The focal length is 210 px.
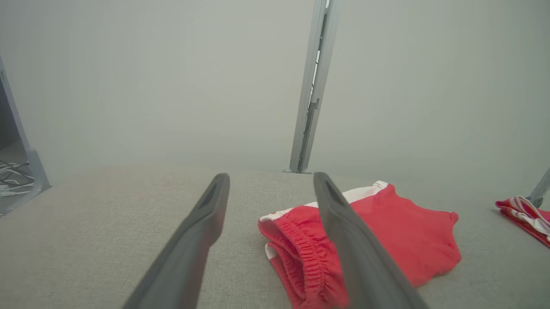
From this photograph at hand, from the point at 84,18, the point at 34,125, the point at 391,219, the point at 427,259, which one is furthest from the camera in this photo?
the point at 34,125

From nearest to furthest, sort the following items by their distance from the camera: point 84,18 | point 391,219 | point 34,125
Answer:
1. point 391,219
2. point 84,18
3. point 34,125

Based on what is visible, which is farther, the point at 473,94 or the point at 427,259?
the point at 473,94

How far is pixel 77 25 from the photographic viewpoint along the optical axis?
1.750 ft

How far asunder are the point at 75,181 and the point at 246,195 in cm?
29.7

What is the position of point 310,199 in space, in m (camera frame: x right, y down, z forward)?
(0.063, 0.084, 0.356)

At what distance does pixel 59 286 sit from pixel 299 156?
617 millimetres

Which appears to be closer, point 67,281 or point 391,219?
point 67,281

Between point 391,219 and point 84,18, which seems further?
point 84,18

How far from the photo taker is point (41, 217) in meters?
0.272

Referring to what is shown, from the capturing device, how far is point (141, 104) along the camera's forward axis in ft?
2.073

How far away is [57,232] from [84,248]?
0.056 metres

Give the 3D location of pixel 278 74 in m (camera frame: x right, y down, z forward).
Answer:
(0.018, -0.220, 0.613)

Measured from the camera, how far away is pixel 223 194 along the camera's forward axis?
0.090 m

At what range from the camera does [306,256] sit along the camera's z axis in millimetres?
182

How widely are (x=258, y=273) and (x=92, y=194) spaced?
0.965 ft

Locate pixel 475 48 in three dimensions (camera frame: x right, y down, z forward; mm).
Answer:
(595, -300, 588)

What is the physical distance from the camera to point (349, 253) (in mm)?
66

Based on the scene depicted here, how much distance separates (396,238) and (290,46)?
0.525m

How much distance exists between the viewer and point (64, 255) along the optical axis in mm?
222

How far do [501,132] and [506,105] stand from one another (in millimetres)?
96

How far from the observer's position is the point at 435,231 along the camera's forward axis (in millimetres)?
278

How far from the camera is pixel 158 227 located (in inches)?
10.71
